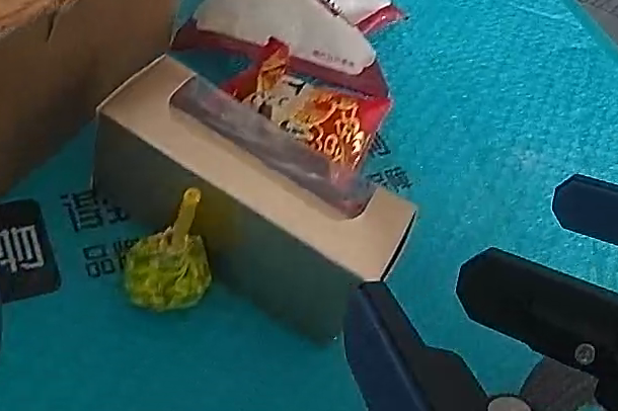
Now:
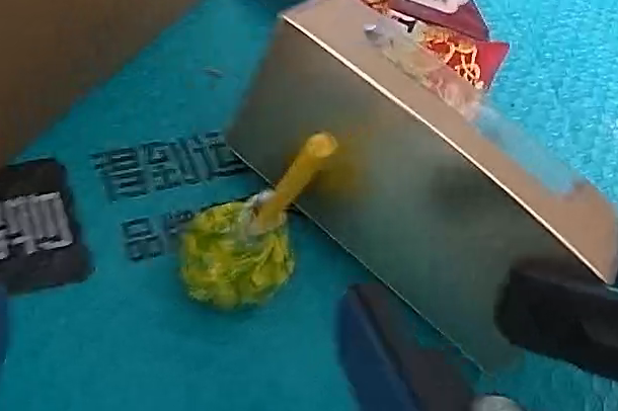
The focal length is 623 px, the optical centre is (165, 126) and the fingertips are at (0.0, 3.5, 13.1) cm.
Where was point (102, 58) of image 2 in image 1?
[68, 124]
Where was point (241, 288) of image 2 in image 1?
[168, 296]
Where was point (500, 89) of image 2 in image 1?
[411, 130]
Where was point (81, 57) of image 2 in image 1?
[52, 124]
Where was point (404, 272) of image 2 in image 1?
[299, 284]
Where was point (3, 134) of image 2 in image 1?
out of view
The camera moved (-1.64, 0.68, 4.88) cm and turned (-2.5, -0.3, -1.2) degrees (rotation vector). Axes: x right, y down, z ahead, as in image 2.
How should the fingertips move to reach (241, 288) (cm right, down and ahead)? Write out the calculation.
In image 1: (168, 296)
Lens distortion: small
With the camera's turn undone = (168, 296) rotated by (2.5, 0.3, 1.2) degrees = (168, 267)
Shift in x = 168 − 241 = -73 px
Pixels from centre = 168 − 165 = 3 px
Depth = (focal length × move right − pixels from centre × move ahead) / shift = (623 × (-1.64) − 3 × 4.88) / (-73) = (-1021.72 − 14.64) / (-73) = -1036.36 / (-73) = 14.2 cm
Right of the camera ≈ 1.8 cm
Down from the camera ≈ 3.8 cm
Offset = (right, down, depth) − fingertips = (1.8, 3.8, 14.2) − (0.0, 3.5, 13.1) = (1.8, 0.3, 1.1) cm
Between the fingers? maybe
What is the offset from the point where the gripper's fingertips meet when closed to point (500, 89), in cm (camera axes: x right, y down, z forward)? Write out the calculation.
In image 1: (411, 130)
Lens distortion: too large to triangulate
Estimated depth ≈ 21.3 cm
Right of the camera ≈ 12.8 cm
Down from the camera ≈ -1.4 cm
Offset = (right, down, depth) − fingertips = (12.8, -1.4, 21.3) − (0.0, 3.5, 13.1) = (12.8, -4.9, 8.2) cm
Between the fingers? no
